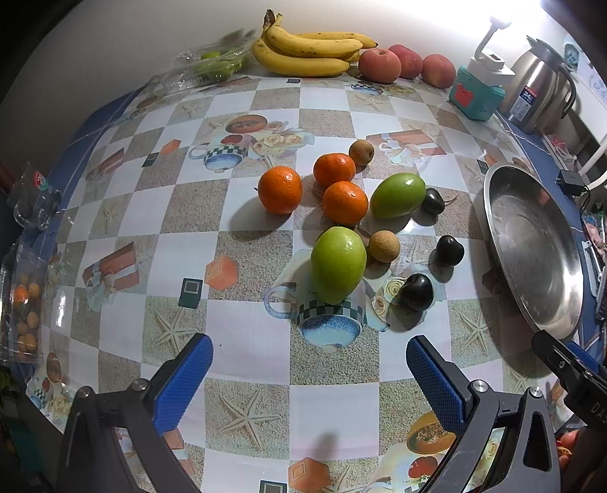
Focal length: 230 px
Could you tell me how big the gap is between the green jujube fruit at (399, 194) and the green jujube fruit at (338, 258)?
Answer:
Around 3.8 cm.
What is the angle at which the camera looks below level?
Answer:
Around 66 degrees.
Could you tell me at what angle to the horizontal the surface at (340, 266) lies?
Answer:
Around 18 degrees.
